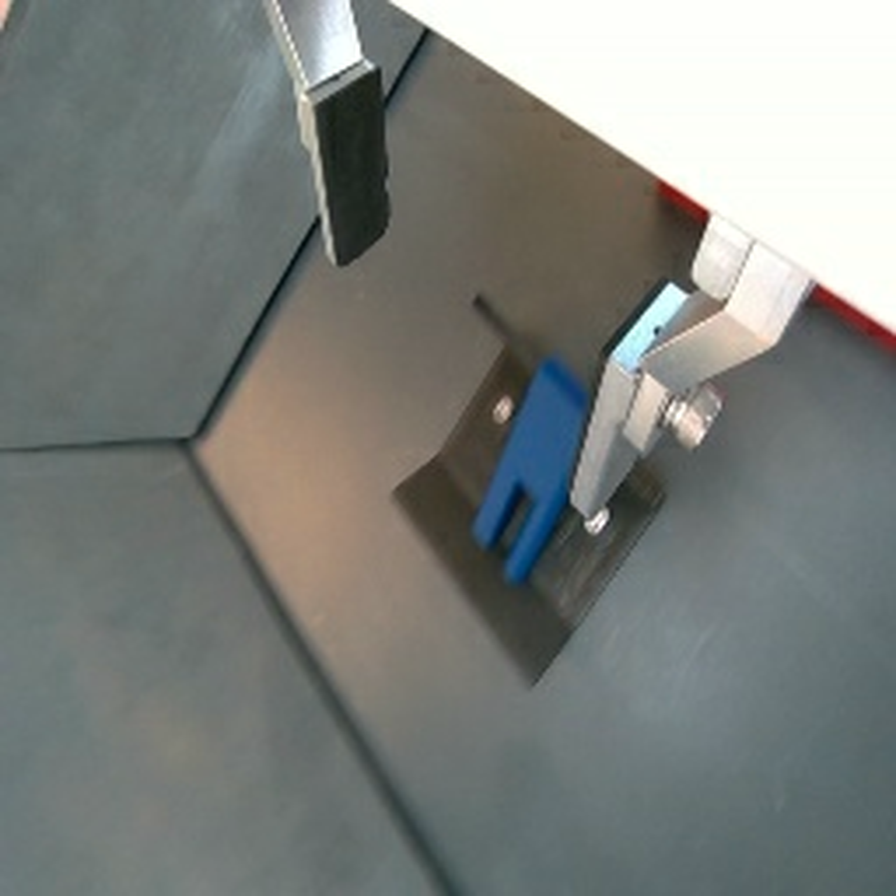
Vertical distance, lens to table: 13.4 inches
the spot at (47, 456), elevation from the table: 2.6 inches
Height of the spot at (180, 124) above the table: 3.0 inches
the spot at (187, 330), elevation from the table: 1.4 inches
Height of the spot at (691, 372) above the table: 9.4 inches
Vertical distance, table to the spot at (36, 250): 4.2 inches
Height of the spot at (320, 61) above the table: 9.2 inches
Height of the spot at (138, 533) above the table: 1.8 inches
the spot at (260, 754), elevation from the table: 1.7 inches
